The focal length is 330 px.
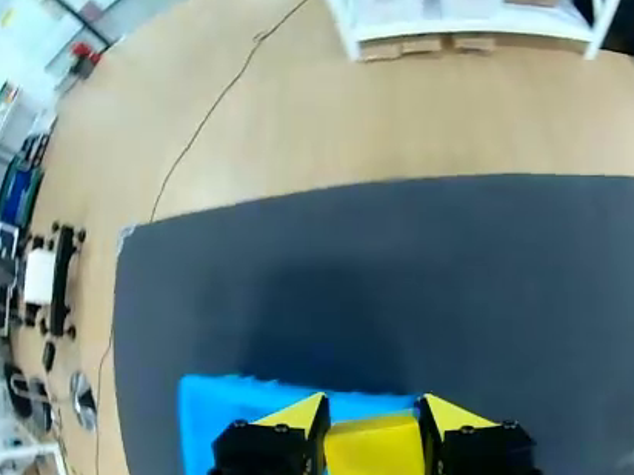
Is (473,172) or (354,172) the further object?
(354,172)

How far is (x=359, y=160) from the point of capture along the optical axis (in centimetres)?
113.4

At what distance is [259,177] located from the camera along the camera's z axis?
1257mm

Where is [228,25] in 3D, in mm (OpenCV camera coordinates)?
(-609, -1333, 1668)

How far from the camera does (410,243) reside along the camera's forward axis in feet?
0.820

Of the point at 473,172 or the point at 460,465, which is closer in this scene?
the point at 460,465

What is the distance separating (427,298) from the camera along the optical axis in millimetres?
234

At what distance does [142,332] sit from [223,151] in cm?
116.1

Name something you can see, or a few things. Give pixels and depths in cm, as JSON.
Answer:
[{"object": "yellow cube", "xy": [376, 465], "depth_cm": 8.5}]

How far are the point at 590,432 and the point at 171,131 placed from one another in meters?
1.844

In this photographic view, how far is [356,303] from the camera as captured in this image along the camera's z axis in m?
0.252

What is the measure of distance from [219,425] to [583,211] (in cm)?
36.2

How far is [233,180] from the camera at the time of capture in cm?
129.8

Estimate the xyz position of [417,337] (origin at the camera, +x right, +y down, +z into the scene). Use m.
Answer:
(0.075, 0.075, 0.228)

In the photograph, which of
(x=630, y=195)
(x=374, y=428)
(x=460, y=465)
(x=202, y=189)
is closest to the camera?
(x=460, y=465)

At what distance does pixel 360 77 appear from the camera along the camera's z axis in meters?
1.242

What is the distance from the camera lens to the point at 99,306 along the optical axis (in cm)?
143.2

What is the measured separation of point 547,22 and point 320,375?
1484mm
